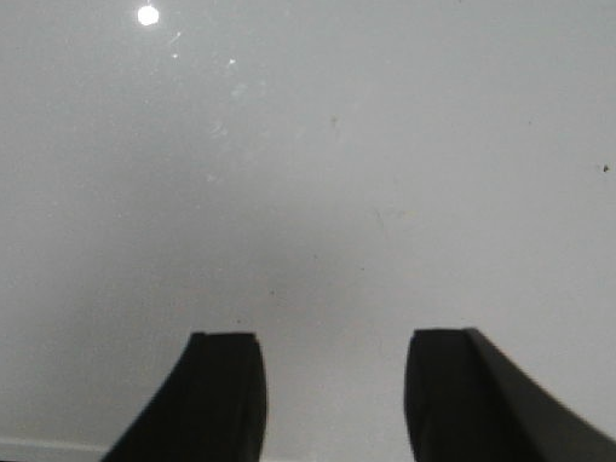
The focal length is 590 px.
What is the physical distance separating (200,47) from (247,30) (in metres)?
0.028

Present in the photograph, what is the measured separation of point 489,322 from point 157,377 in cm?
16.7

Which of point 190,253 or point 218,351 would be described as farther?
point 190,253

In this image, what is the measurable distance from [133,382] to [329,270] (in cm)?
10.9

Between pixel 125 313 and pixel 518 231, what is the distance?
207 millimetres

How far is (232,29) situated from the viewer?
0.333 meters

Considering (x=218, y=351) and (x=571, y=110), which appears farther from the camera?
(x=571, y=110)

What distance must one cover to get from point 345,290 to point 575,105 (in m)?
0.169

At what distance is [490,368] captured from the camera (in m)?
0.095

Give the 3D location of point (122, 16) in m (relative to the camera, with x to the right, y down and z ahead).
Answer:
(-0.102, -0.119, 0.332)

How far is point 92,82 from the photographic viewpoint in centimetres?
32.3

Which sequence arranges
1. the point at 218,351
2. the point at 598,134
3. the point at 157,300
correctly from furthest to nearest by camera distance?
1. the point at 598,134
2. the point at 157,300
3. the point at 218,351

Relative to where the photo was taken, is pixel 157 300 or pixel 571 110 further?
pixel 571 110

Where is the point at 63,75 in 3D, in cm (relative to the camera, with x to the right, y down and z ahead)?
(-13.1, -8.3, 32.3)

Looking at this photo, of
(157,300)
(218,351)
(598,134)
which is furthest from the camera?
(598,134)

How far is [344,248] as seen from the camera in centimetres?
31.0

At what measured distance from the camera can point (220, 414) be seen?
8.7 centimetres

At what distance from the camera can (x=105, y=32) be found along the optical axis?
329mm

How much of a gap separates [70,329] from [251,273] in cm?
9.0

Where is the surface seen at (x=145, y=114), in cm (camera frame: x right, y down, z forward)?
(-8.7, -6.2, 32.0)

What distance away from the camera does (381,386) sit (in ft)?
0.971

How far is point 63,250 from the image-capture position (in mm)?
303

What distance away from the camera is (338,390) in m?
0.295
